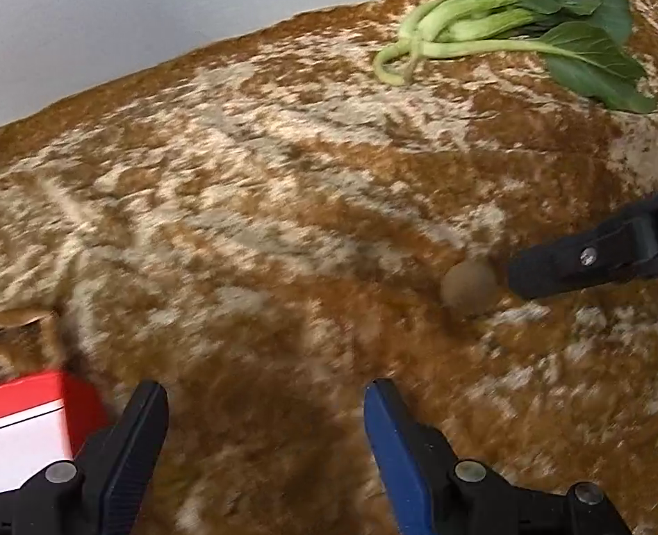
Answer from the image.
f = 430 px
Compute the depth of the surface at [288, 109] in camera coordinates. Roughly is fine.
The distance between the camera and the surface at [288, 109] comes out to 24cm.
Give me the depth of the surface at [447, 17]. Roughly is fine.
The camera depth at the surface at [447, 17] is 25cm.
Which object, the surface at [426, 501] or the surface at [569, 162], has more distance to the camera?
Of the surface at [426, 501] and the surface at [569, 162], the camera is farther from the surface at [569, 162].
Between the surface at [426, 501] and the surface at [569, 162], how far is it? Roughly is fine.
The actual distance between the surface at [569, 162] and the surface at [426, 501] is close to 19cm.
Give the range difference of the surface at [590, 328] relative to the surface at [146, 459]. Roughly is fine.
Relative to the camera, the surface at [590, 328] is deeper than the surface at [146, 459] by 8cm.
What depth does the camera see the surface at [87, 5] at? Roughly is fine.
Seen from the camera, the surface at [87, 5] lies at a depth of 22cm.
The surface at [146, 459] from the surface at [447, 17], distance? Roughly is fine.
A string stretched from the surface at [146, 459] to the surface at [447, 17] would measure 30cm.
